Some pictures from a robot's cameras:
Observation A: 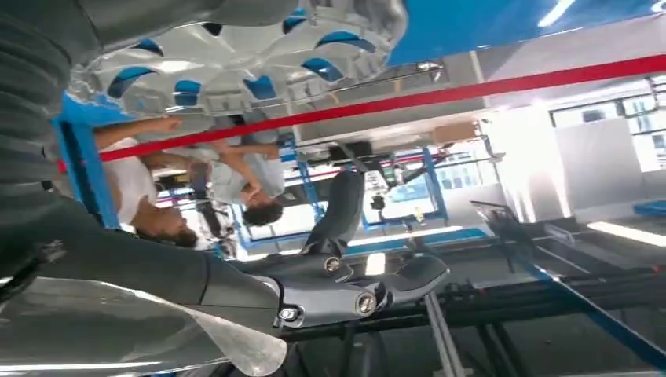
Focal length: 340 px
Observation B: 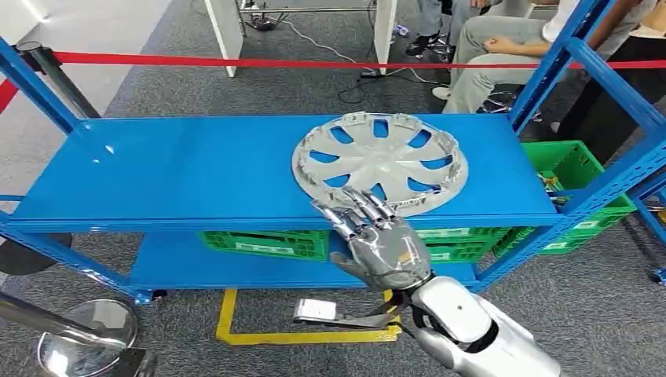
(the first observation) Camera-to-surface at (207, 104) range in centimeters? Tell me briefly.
Maybe 42.6 cm.
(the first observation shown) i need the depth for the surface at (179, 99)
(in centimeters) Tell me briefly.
About 41.1 cm.
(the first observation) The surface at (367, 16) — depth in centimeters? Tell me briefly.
Around 25.0 cm.
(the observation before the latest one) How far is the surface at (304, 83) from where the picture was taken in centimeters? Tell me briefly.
39.9 cm from the camera.
